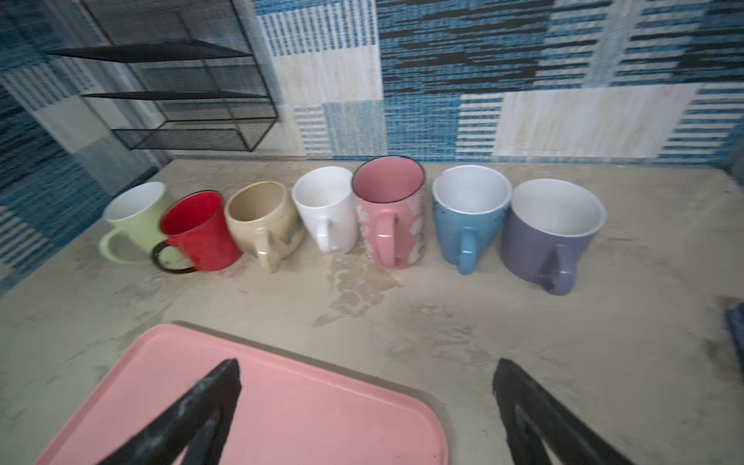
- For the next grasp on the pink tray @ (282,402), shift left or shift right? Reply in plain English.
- It's left for the pink tray @ (282,402).
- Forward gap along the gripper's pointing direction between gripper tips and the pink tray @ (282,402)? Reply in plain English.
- About 10.4 centimetres, forward only.
